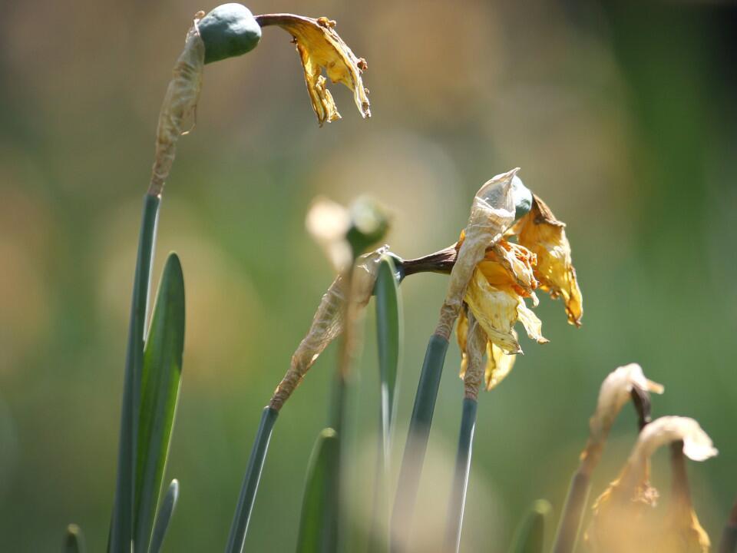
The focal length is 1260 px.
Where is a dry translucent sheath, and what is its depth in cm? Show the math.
Location: (179, 107)
Edges: (153, 195), (203, 12)
Apparent span = √((203 − 153)² + (195 − 12)²) = 190 px
True span ≈ 4.2 cm
Depth = focal length × true span ÷ apparent span = 1260 × 4.2 ÷ 190 = 27.9 cm
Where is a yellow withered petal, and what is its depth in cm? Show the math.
Location: (551, 257)
Edges: (533, 195), (579, 325)
Apparent span = √((579 − 533)² + (325 − 195)²) = 138 px
True span ≈ 3.4 cm
Depth = focal length × true span ÷ apparent span = 1260 × 3.4 ÷ 138 = 31.0 cm
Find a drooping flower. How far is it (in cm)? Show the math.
Location: (515, 275)
Edges: (494, 387), (517, 168)
Apparent span = √((517 − 494)² + (387 − 168)²) = 220 px
True span ≈ 5.0 cm
Depth = focal length × true span ÷ apparent span = 1260 × 5.0 ÷ 220 = 28.6 cm
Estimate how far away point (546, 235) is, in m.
0.31
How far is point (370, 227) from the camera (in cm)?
27.8
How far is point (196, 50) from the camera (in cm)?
27.4
